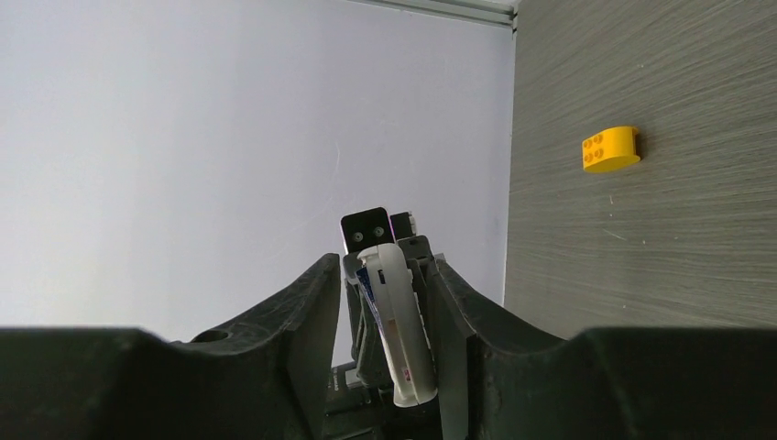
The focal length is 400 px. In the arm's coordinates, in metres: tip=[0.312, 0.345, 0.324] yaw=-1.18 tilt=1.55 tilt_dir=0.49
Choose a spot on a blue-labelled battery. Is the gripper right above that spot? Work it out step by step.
Blue-labelled battery: at (366, 283)
Spot straight below the gripper: right of the picture
Error right in the picture ≈ 0.011 m, after correcting for the viewing angle (in raw pixels, the point is left of the landing spot)
Error up in the picture ≈ -0.012 m
Picture right, in the arm's axes = (cos(yaw), sin(yaw)) = (cos(-1.18), sin(-1.18)) = (0.381, -0.925)
Picture up, in the arm's axes = (-sin(yaw), cos(yaw)) = (0.925, 0.381)
Move = error right × picture right + error up × picture up = 0.011 × (0.381, -0.925) + (-0.012) × (0.925, 0.381) = (-0.007, -0.015) m
Target = tip + move = (0.312, 0.345) + (-0.007, -0.015) = (0.305, 0.330) m
Distance to move = √((-0.007)² + (-0.015)²) = 0.017 m
Lined up (within 0.02 m)? 0.017 < 0.02, so yes
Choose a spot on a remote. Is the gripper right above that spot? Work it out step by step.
Remote: at (400, 330)
Spot straight below the gripper: right of the picture
Error right in the picture ≈ 0.011 m, after correcting for the viewing angle (in raw pixels, the point is left of the landing spot)
Error up in the picture ≈ -0.027 m
Picture right, in the arm's axes = (cos(yaw), sin(yaw)) = (cos(-1.18), sin(-1.18)) = (0.381, -0.925)
Picture up, in the arm's axes = (-sin(yaw), cos(yaw)) = (0.925, 0.381)
Move = error right × picture right + error up × picture up = 0.011 × (0.381, -0.925) + (-0.027) × (0.925, 0.381) = (-0.021, -0.020) m
Target = tip + move = (0.312, 0.345) + (-0.021, -0.020) = (0.291, 0.325) m
Distance to move = √((-0.021)² + (-0.020)²) = 0.029 m
Lined up (within 0.02 m)? 0.029 ≥ 0.02, so no
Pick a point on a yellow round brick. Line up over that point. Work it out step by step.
Yellow round brick: at (610, 148)
Spot straight below the gripper: right of the picture
Error right in the picture ≈ -0.117 m
Error up in the picture ≈ 0.219 m
Picture right, in the arm's axes = (cos(yaw), sin(yaw)) = (cos(-1.18), sin(-1.18)) = (0.381, -0.925)
Picture up, in the arm's axes = (-sin(yaw), cos(yaw)) = (0.925, 0.381)
Move = error right × picture right + error up × picture up = -0.117 × (0.381, -0.925) + 0.219 × (0.925, 0.381) = (0.158, 0.192) m
Target = tip + move = (0.312, 0.345) + (0.158, 0.192) = (0.470, 0.537) m
Distance to move = √(0.158² + 0.192²) = 0.249 m
Lined up before moving (within 0.02 m)? 0.249 ≥ 0.02, so no
